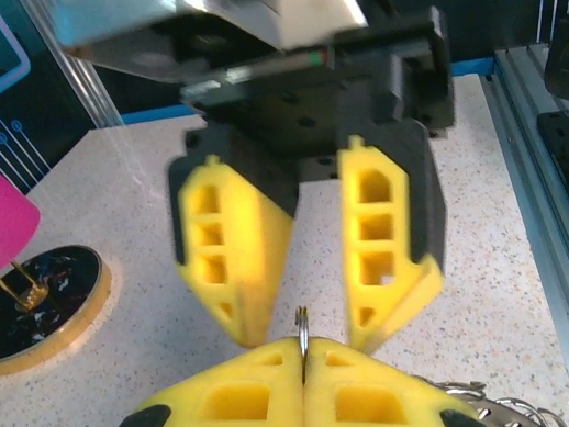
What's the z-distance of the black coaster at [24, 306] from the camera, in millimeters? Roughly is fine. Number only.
453
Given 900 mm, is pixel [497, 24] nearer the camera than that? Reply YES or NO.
YES.
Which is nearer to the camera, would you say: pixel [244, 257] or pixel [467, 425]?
pixel [467, 425]
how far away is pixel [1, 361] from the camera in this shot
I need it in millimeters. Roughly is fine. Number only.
406
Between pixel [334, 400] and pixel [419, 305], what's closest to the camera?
pixel [334, 400]
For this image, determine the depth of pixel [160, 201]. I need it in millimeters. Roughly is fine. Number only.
578
